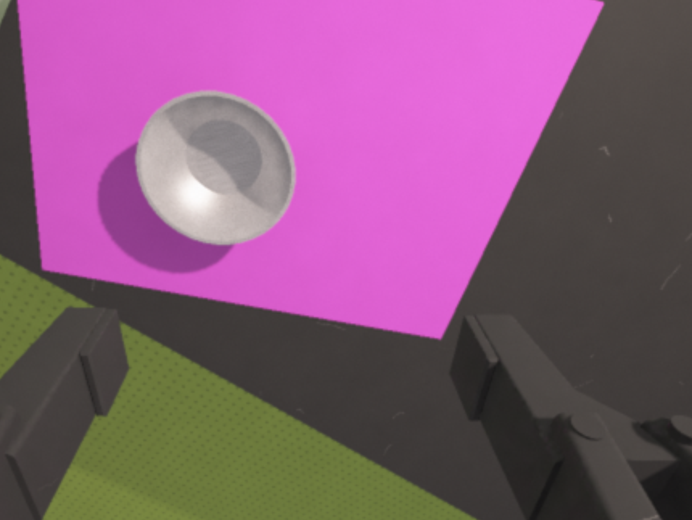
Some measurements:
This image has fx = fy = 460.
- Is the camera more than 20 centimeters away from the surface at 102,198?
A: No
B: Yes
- B
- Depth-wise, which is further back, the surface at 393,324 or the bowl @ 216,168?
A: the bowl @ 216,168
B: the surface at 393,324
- B
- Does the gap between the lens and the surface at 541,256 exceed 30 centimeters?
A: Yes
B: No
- A
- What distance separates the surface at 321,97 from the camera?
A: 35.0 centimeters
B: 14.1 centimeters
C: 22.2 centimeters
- A
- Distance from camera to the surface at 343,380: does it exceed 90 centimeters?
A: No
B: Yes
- A
